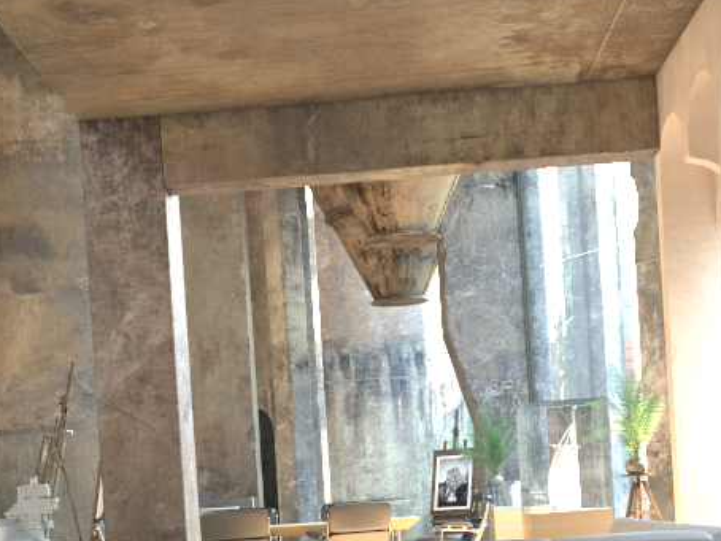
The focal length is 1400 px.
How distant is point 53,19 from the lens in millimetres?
8612

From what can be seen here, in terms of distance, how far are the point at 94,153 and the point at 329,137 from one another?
176 cm

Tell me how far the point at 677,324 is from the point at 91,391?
15469 mm

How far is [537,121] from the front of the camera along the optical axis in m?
10.6

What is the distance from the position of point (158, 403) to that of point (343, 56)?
2837mm

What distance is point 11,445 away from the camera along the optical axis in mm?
43944

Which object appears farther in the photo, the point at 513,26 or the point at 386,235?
the point at 386,235

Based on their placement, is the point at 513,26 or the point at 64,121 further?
the point at 64,121

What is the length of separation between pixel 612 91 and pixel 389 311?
13622 mm

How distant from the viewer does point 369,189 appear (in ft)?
49.2

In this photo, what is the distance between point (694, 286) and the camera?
34.3 ft

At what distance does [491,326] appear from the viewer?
16883 mm

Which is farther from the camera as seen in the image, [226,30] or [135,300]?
[135,300]

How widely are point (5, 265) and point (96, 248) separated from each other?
14303mm

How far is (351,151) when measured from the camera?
10.6 meters

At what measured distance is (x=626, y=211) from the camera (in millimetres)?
38723

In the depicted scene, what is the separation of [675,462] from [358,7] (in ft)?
13.3

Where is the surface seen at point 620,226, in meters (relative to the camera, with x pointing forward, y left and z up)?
(39.29, -7.09, 1.14)

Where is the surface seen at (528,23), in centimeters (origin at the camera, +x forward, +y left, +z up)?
(930, -105, 153)

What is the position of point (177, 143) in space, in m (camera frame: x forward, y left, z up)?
(10.67, 1.36, 0.92)

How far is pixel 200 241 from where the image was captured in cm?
1765

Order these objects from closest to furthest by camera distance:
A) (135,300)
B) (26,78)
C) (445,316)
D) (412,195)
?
(135,300) < (412,195) < (445,316) < (26,78)

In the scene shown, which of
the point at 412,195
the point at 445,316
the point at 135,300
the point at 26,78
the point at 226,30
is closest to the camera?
the point at 226,30
